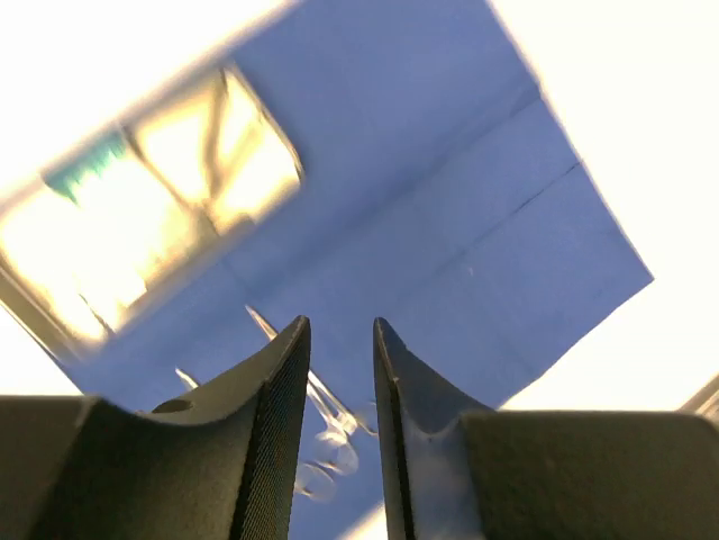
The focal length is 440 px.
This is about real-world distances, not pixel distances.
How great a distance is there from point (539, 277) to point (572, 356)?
8.1cm

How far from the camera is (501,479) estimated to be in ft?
0.10

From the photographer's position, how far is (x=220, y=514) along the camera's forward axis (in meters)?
0.06

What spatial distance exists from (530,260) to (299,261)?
0.19m

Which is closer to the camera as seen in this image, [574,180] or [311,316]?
[311,316]

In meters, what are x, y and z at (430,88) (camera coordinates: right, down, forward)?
(0.056, -0.141, 0.336)

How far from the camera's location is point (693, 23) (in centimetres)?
38.4

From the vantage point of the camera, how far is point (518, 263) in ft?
1.21

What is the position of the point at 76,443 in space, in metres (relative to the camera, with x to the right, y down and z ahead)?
(-0.021, 0.013, 0.033)

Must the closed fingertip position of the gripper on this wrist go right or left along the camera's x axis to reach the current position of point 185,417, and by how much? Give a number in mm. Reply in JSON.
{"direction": "left", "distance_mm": 20}

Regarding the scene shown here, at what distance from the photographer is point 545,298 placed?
0.38 metres

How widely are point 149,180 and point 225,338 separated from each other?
120mm

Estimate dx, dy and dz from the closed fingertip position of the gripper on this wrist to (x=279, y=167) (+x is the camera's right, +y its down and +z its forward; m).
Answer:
(-0.050, -0.094, 0.166)

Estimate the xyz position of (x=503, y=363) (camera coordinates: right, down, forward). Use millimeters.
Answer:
(124, 77, 373)

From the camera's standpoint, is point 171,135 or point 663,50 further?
point 663,50

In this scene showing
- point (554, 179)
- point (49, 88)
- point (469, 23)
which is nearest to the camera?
point (49, 88)

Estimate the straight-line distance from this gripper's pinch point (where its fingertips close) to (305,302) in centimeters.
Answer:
18.3

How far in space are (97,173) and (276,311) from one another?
15.1cm

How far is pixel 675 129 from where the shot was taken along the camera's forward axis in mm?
392

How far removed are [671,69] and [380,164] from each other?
283 mm

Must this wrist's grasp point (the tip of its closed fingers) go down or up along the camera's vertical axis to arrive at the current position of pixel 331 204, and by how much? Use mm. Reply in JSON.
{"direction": "up", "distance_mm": 69}

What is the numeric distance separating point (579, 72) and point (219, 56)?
0.29m

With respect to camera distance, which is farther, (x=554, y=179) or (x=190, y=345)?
(x=554, y=179)

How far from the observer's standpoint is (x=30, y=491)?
0.03 m

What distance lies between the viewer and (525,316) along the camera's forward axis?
0.37 metres

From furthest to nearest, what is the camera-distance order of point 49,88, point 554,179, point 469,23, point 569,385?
point 569,385 > point 554,179 > point 469,23 > point 49,88

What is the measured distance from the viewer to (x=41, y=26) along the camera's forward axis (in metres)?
0.28
